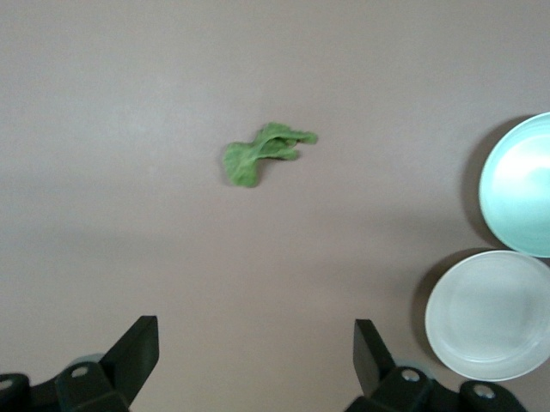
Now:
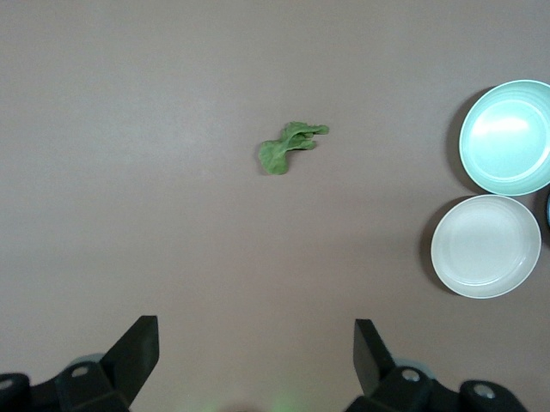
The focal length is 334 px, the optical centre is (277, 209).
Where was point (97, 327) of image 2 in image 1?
out of view
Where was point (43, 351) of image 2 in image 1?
out of view
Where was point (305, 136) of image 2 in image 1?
[286, 143]
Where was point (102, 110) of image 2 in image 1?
[31, 71]
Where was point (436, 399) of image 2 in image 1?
on the gripper
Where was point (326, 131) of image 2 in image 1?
[314, 141]
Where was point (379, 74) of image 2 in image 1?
[390, 78]
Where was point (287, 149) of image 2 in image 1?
[259, 157]
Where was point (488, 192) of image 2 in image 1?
[508, 248]
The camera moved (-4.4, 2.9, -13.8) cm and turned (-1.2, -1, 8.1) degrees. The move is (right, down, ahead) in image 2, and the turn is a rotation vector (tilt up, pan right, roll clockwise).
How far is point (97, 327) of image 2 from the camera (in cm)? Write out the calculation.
Same point in image 1: out of view, so can't triangulate
Estimated depth ≈ 68.1 cm
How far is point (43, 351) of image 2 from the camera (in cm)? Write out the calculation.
Same point in image 1: out of view, so can't triangulate
Estimated depth ≈ 69.3 cm
